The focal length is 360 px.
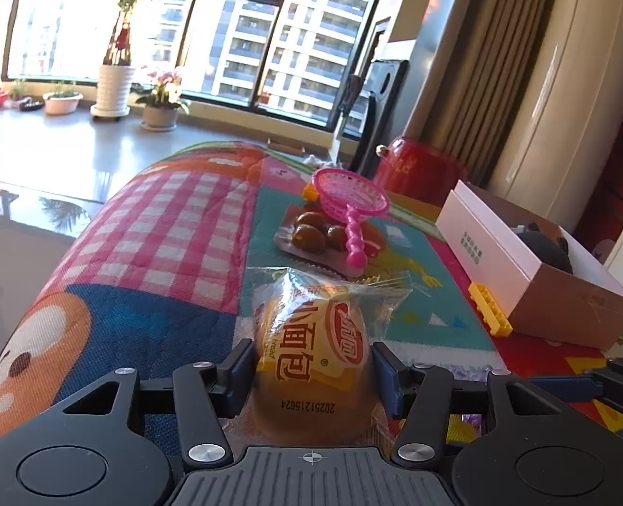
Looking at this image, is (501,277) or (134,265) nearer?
(134,265)

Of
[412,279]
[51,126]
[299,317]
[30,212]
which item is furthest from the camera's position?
[51,126]

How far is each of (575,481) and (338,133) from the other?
262.9 centimetres

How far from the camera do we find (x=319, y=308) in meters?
0.127

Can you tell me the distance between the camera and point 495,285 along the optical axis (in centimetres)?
28.6

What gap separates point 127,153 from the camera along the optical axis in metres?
1.798

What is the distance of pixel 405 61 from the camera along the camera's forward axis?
1286 mm

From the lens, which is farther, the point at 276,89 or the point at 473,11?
the point at 276,89

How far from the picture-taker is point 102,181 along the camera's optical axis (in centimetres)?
144.8

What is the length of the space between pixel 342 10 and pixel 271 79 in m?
0.819

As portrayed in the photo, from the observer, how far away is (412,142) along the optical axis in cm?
98.5

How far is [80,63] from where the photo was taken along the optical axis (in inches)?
89.04

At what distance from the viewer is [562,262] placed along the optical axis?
287mm

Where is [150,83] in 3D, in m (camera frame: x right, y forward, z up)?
(-1.196, 2.244, 1.275)

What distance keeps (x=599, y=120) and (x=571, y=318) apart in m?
0.862

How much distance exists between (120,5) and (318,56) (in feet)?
5.286

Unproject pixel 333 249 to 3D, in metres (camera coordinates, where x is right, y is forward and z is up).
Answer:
(0.018, 0.289, 0.003)

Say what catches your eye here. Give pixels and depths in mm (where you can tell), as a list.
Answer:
- windows (262,32)
- bread packet (310,345): 118 mm
- glossy floor (24,198): 1125 mm
- tall potted plant (112,89): 2067 mm
